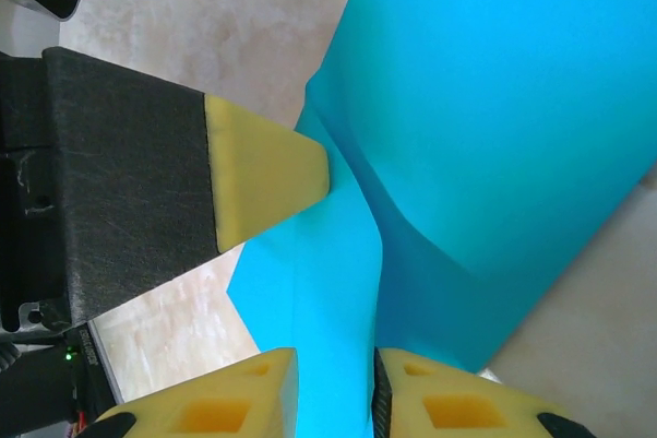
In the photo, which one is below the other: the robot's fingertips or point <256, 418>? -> Point <256, 418>
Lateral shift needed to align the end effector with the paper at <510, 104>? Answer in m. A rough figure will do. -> 0.04 m right
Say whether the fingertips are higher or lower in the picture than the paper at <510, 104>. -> Lower
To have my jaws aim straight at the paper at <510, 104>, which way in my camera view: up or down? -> Up
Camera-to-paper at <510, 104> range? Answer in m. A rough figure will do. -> 0.09 m
